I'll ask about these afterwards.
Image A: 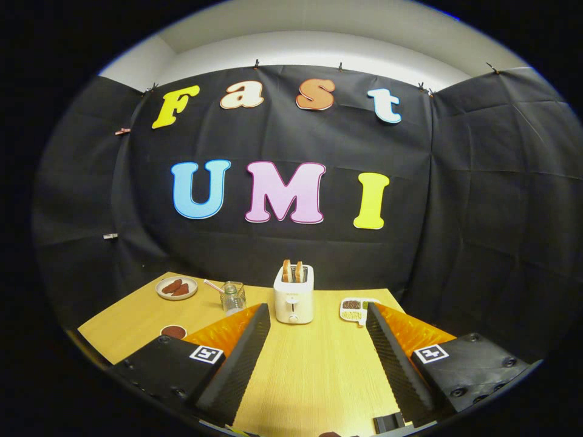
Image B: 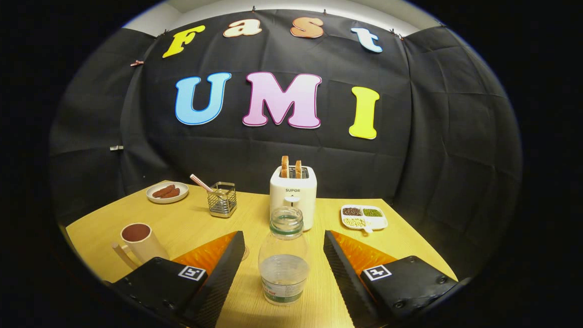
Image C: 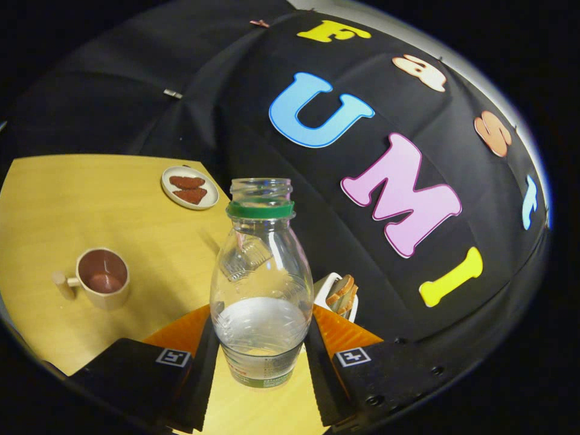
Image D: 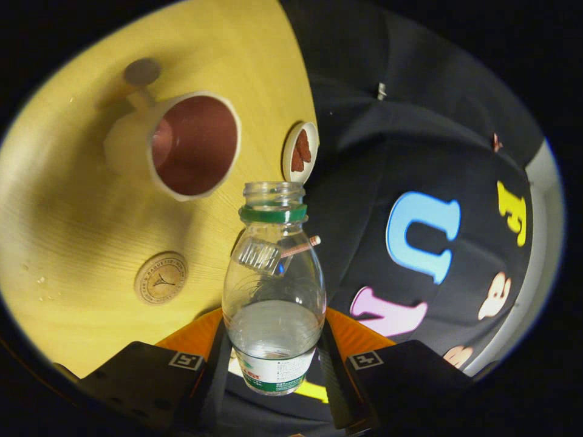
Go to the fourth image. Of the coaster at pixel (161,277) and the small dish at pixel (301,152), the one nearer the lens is the coaster.
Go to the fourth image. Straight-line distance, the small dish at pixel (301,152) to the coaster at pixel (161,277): 54.0 cm.
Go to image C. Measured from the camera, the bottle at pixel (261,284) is 8.8 cm away.
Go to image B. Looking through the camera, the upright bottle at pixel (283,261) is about 13.5 cm away.
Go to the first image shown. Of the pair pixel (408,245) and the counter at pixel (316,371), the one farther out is pixel (408,245).
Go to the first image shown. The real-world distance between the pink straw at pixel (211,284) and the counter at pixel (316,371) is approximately 46.4 cm.
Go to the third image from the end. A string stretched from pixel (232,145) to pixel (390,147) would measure 79.1 cm.
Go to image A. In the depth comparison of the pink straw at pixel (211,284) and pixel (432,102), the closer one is the pink straw at pixel (211,284).
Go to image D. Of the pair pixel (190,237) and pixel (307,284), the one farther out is pixel (190,237).
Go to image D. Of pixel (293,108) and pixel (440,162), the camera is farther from pixel (440,162).
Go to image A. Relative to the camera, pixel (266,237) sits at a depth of 88.8 cm.
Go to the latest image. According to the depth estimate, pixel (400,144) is 72.2 cm from the camera.
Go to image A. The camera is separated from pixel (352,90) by 84.0 cm.
